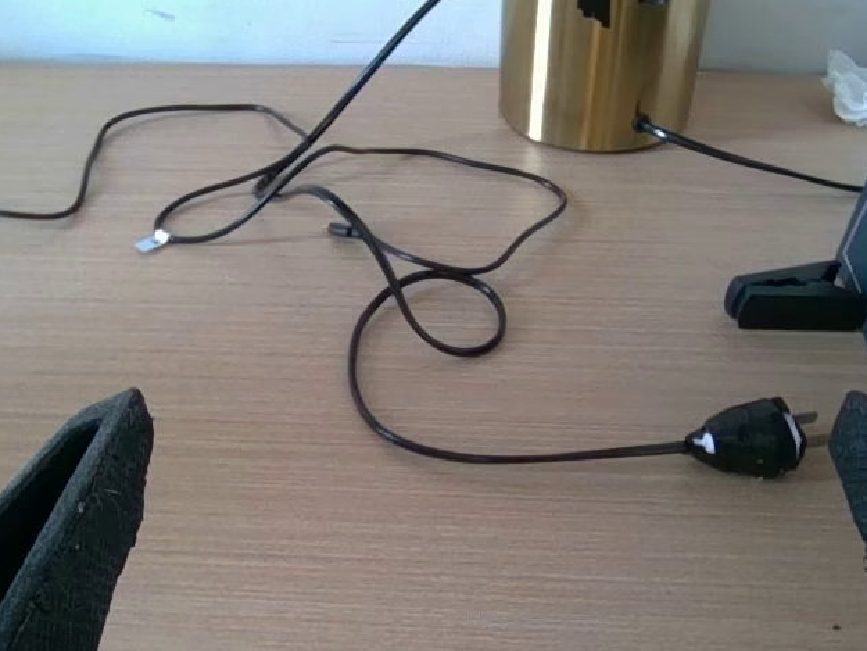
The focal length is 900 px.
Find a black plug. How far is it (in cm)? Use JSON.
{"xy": [748, 442], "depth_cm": 34.6}
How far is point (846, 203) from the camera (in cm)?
48.6
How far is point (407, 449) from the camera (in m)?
0.369
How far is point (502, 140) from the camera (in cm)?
54.1
